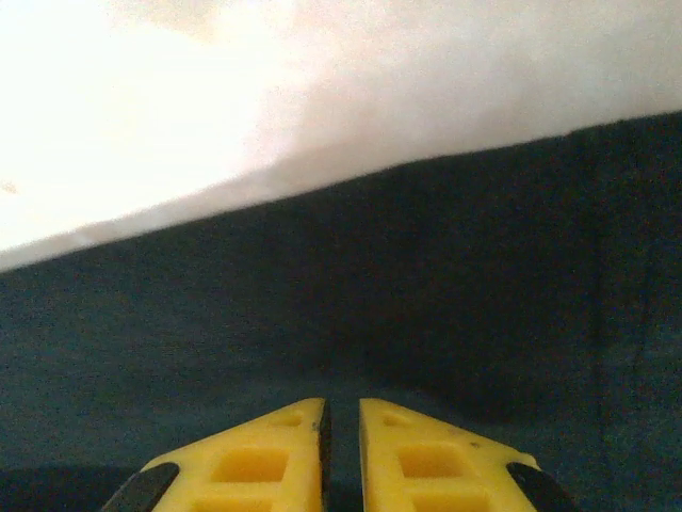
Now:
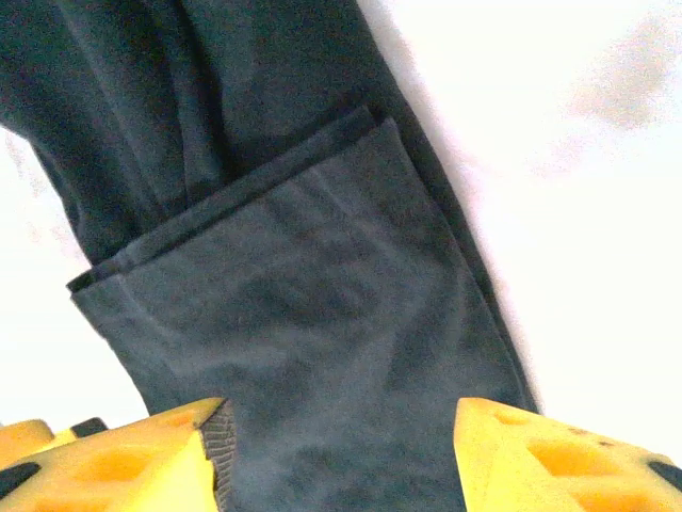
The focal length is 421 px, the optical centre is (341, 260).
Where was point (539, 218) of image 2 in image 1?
[128, 156]
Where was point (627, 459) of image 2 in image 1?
on the gripper
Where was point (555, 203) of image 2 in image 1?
[141, 137]
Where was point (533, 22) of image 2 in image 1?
out of view
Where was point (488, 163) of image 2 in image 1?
[68, 83]
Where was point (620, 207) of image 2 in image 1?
[200, 144]
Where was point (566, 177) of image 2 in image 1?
[145, 105]
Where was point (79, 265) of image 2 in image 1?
out of view
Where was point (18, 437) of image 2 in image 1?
out of view
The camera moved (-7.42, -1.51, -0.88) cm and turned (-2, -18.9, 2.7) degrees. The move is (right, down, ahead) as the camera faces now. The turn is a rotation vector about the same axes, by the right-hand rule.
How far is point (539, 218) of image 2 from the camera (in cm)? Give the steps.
Same point in image 1: (128, 156)
Lens distortion: small
Without the rotation = (128, 156) rotated by (2, 18.9, -2.7) degrees = (277, 158)
Shift in x = 277 - 539 = -262 px
Pixels from centre = 277 - 341 = -64 px
Depth = (focal length * move right - pixels from centre * move ahead) / shift = (421 * (-7.42) - (-64) * (-0.88)) / (-262) = (-3123.82 - 56.32) / (-262) = -3180.14 / (-262) = 12.1 cm
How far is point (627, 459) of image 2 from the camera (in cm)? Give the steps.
Same point in image 1: it moves with the camera, so can't triangulate
Depth ≈ 6.4 cm
